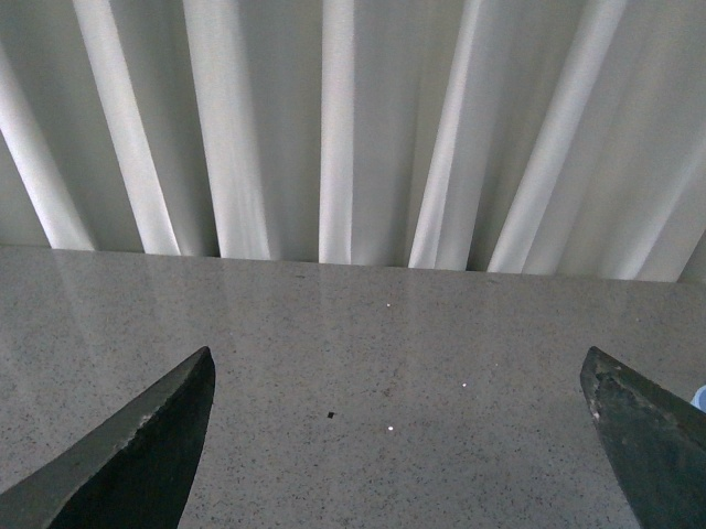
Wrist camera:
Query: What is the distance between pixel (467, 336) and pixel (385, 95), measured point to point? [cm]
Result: roughly 31.0 centimetres
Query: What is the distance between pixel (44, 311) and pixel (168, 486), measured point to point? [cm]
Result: roughly 60.1 centimetres
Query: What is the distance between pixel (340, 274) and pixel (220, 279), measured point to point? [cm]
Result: roughly 17.3 centimetres
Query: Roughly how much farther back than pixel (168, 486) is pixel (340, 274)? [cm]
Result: roughly 56.9 centimetres
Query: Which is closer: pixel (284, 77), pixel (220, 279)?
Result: pixel (284, 77)
